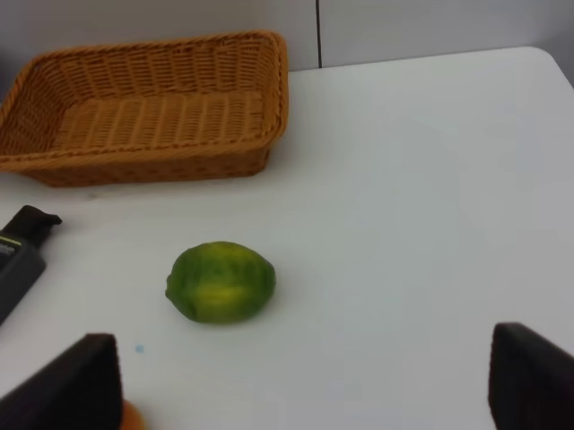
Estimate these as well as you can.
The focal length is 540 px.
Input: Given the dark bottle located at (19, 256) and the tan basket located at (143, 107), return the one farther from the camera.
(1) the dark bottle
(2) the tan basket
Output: 2
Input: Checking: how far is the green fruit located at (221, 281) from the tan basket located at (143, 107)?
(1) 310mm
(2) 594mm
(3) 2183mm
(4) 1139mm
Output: 1
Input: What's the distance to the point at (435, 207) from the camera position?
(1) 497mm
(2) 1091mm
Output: 1
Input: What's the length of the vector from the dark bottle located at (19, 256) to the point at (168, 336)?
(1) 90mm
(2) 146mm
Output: 2
